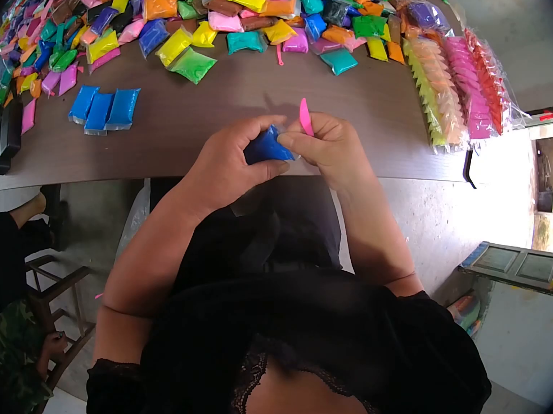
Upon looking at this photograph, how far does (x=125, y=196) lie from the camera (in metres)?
0.85

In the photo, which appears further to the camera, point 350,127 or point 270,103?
point 270,103

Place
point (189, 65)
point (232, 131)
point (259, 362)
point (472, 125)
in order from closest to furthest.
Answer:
point (259, 362), point (232, 131), point (189, 65), point (472, 125)

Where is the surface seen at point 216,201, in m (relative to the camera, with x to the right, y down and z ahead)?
(-0.064, -0.005, 0.228)

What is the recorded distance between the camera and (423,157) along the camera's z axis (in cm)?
40.0

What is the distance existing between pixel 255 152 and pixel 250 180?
0.04 m

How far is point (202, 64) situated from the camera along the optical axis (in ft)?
0.93

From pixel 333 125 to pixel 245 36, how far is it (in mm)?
243

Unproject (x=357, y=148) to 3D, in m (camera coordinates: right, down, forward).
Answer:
(0.093, -0.067, 0.236)

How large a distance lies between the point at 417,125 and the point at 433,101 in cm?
7.5

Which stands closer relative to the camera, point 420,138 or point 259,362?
point 259,362

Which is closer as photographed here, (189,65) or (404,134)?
(189,65)

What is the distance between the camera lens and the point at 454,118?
0.32 metres

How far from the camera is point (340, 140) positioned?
0.750 ft

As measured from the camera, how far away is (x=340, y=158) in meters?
0.23

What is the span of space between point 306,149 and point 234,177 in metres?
0.08

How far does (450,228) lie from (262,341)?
5.760 ft

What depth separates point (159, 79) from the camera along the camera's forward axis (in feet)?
0.93

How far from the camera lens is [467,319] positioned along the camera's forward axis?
3.866ft

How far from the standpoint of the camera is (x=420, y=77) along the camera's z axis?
36.9cm

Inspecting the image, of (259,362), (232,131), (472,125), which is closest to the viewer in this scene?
(259,362)

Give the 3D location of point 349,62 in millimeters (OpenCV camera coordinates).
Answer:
(138, -275, 338)

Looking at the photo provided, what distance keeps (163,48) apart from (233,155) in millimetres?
258
